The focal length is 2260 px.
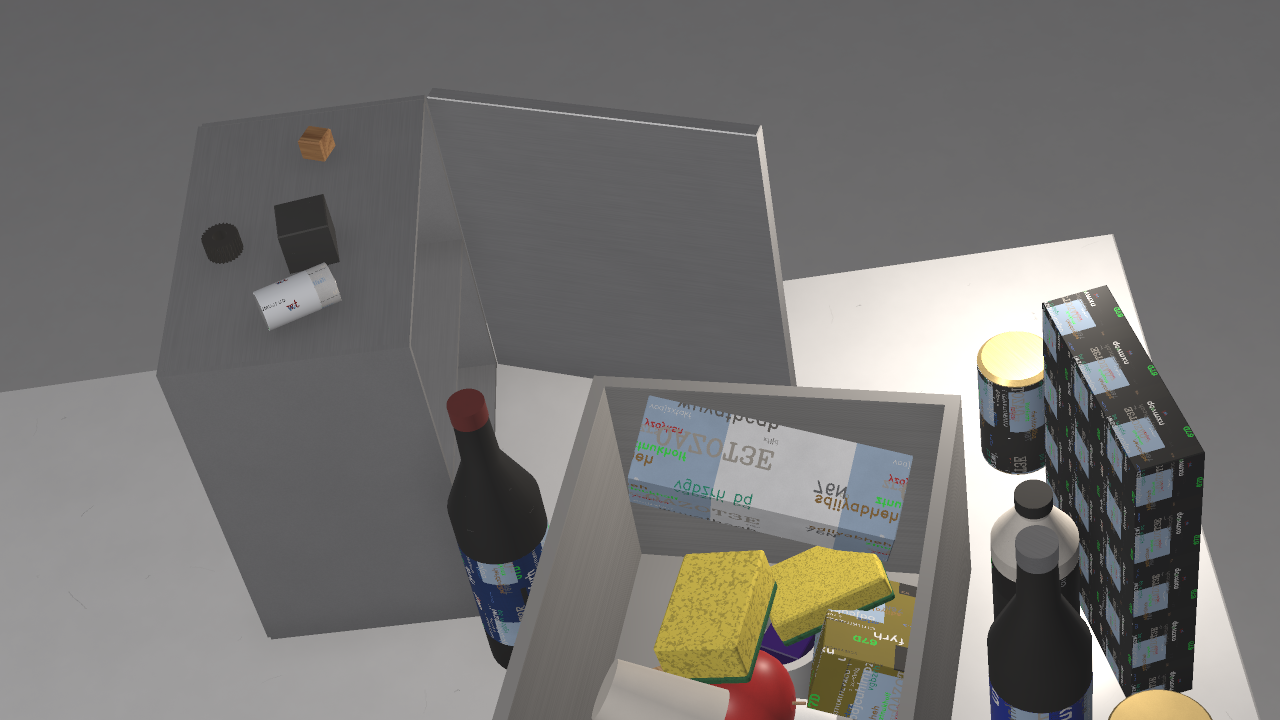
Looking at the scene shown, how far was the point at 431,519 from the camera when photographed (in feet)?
6.193

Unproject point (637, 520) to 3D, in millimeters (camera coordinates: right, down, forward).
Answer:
(-2, 139, 1968)

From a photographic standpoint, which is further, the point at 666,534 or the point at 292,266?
the point at 666,534

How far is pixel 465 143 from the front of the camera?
6.499 ft

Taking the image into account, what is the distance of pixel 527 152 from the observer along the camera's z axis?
1.963m

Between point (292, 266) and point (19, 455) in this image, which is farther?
point (19, 455)

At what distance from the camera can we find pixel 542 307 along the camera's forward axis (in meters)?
2.108

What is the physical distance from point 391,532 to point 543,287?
0.307 metres

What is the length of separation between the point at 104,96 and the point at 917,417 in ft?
8.587

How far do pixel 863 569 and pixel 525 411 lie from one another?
18.82 inches

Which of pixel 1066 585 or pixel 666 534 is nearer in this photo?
pixel 1066 585

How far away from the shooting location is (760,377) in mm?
2076

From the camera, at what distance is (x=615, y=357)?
2125 millimetres

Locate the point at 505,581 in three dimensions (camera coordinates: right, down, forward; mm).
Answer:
(-109, 180, 1839)

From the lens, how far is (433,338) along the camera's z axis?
1985mm

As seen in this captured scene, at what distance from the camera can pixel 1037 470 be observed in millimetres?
2001

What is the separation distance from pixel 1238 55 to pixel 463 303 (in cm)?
200.4
